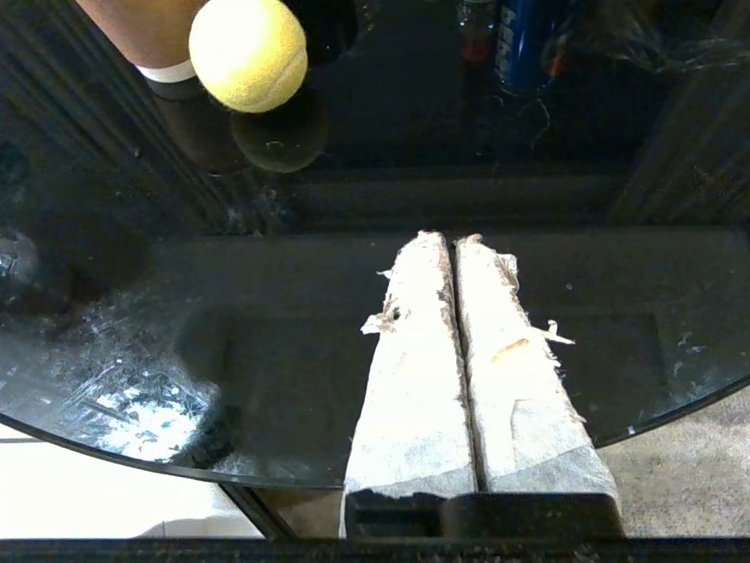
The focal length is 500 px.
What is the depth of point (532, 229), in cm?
27.0
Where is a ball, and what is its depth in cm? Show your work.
Pixel: (248, 51)
Opposite edges: (191, 56), (307, 56)
Size in pixels = 307 - 191 = 116 px
Real size ≈ 6.4 cm
Distance from the camera = focal length · real size / size in pixels = 500 · 6.4 / 116 = 27.6 cm
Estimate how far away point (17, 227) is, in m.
0.29
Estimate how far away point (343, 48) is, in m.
0.32
